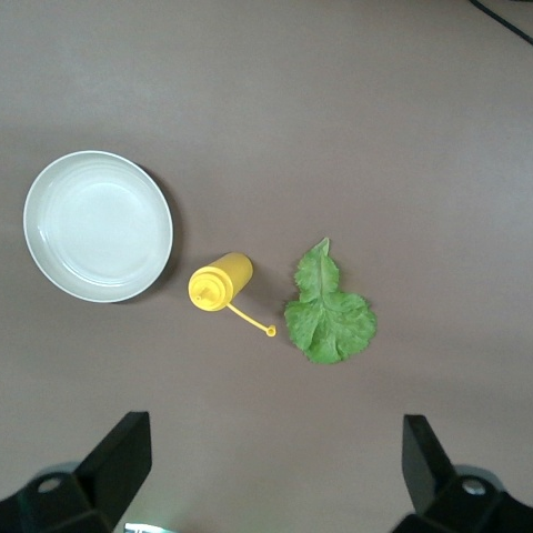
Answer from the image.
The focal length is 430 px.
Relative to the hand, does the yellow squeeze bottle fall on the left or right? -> The yellow squeeze bottle lies to the gripper's left.
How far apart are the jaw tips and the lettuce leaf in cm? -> The Euclidean distance from the gripper fingertips to the lettuce leaf is 42 centimeters.
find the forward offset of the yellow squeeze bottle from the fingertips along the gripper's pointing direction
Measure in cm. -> Projected onto the approach axis, the distance from the fingertips to the yellow squeeze bottle comes to 28 centimeters.
